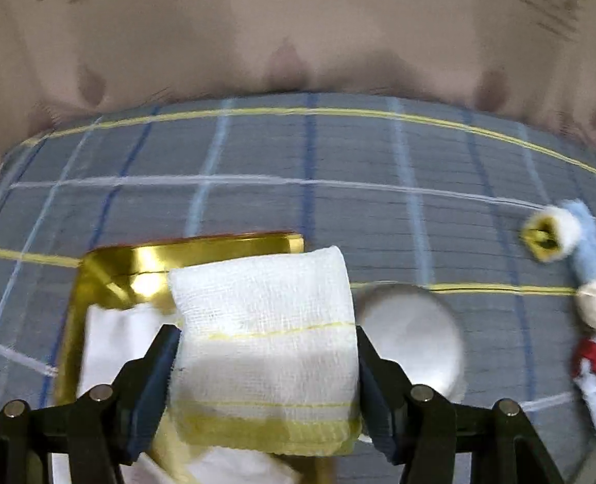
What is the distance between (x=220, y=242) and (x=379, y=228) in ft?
0.467

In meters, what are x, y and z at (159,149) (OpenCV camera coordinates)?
(-0.158, -0.108, 0.330)

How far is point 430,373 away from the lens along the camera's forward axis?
0.173m

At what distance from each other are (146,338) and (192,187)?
16.1 centimetres

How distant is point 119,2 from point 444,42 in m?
0.381

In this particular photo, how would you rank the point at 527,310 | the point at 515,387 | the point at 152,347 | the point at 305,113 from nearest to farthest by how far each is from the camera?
the point at 152,347
the point at 515,387
the point at 527,310
the point at 305,113

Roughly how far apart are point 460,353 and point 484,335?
6.8 centimetres

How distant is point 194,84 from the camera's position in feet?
1.158

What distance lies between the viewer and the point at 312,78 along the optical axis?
345mm

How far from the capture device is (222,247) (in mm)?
221

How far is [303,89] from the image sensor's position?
14.08 inches

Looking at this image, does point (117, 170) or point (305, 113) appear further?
point (305, 113)

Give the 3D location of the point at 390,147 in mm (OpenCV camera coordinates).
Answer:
(105, -105, 333)

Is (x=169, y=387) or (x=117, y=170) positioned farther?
(x=117, y=170)

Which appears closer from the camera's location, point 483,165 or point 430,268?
point 430,268

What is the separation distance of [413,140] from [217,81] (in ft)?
0.815

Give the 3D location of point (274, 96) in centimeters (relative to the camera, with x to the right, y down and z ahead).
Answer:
(-2.5, -18.2, 36.6)

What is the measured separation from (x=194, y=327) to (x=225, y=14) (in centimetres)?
32.7

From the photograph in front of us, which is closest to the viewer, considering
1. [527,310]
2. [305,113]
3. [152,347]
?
[152,347]

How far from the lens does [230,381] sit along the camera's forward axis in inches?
3.69

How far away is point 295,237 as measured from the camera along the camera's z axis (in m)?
0.215

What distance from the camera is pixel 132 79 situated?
0.340m

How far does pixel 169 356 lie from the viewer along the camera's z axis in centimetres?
9.3
